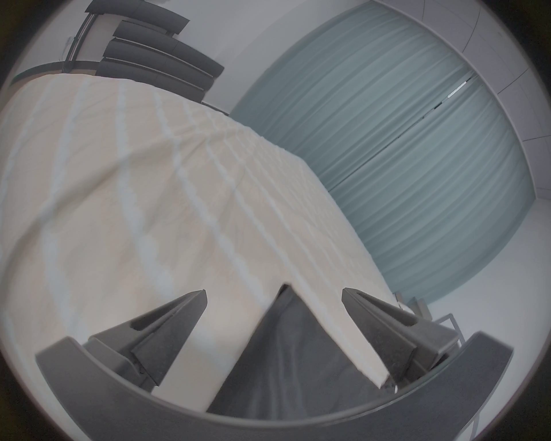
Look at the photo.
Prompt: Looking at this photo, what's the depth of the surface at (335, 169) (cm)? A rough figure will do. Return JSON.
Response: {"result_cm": 129}

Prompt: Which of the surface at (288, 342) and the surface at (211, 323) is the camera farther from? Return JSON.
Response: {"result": "surface at (288, 342)"}

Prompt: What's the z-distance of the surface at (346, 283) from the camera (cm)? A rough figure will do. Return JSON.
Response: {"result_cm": 35}

